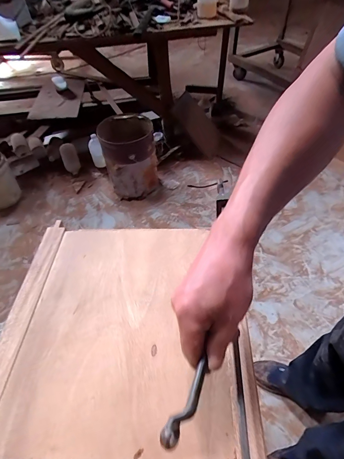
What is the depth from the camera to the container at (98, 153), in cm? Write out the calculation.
Opposite edges: (91, 134), (100, 168)
Actual size parallel to the image plane ≈ 21.7 cm
Apparent size = √((100 − 91)² + (168 − 134)²) = 35 px
Focal length ≈ 290 px
Distance = focal length × actual size ÷ apparent size = 290 × 21.7 ÷ 35 = 179.8 cm
